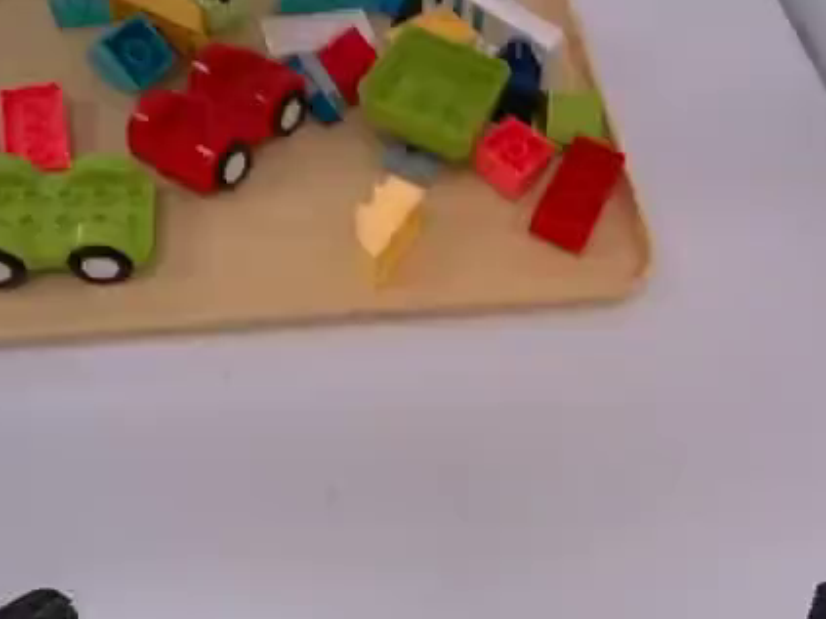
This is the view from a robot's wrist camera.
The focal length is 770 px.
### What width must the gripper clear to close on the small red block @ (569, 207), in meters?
0.03 m

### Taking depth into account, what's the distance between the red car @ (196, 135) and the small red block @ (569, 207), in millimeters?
197 mm

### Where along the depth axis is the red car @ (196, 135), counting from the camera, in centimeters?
39 cm

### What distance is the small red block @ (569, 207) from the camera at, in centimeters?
40 cm

